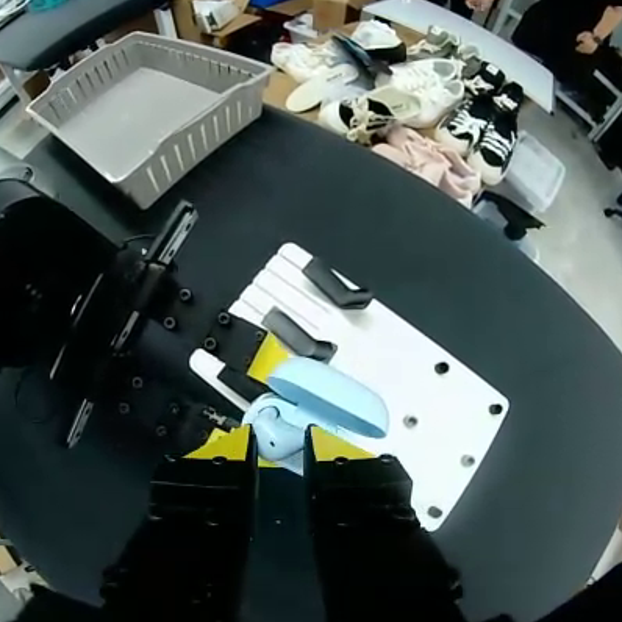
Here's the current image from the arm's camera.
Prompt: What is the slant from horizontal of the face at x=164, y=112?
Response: 1 deg

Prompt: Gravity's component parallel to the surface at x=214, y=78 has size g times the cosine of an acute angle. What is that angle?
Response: 8 deg

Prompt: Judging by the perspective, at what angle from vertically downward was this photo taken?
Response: 17 deg

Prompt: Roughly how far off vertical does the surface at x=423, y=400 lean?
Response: 90 deg

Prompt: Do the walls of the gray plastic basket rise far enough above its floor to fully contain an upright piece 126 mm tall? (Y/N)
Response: N

